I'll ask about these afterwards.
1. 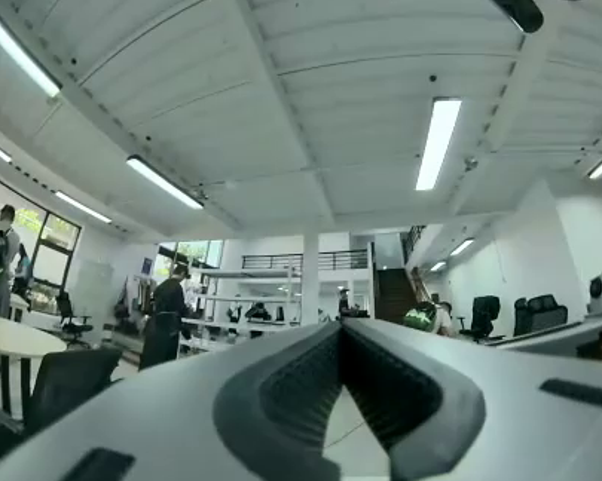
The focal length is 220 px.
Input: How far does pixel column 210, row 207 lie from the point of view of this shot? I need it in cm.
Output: ~351 cm.
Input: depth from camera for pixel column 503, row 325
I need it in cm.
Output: ~343 cm.
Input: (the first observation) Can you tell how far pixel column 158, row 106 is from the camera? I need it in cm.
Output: ~178 cm.
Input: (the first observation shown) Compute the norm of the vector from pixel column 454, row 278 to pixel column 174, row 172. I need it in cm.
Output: ~684 cm.
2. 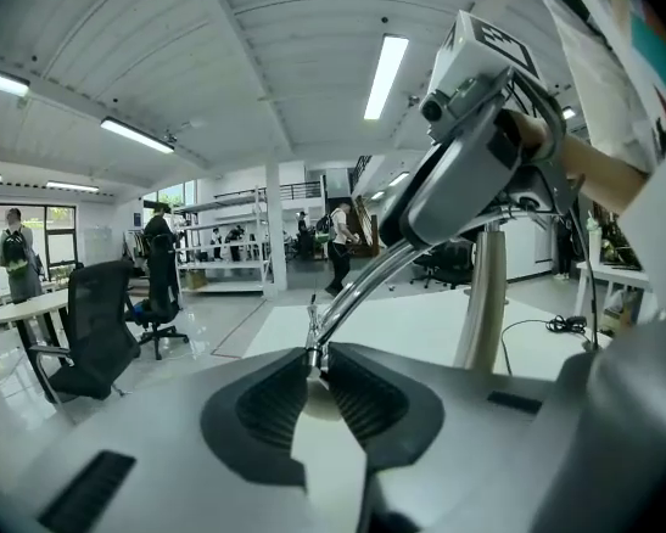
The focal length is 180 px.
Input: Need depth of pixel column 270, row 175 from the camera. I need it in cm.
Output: ~314 cm.
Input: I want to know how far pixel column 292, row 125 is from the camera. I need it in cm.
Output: ~242 cm.
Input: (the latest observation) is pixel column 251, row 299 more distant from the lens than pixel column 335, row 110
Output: Yep.
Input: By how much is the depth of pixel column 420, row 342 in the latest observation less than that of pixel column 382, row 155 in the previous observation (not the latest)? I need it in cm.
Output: 186 cm.
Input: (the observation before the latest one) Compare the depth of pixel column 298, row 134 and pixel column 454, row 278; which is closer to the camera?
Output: Pixel column 298, row 134.
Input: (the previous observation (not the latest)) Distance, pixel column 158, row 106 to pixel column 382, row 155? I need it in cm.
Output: ~237 cm.
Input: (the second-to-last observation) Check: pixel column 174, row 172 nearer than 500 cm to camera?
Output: Yep.
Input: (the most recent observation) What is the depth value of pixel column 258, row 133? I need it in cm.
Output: ~243 cm.
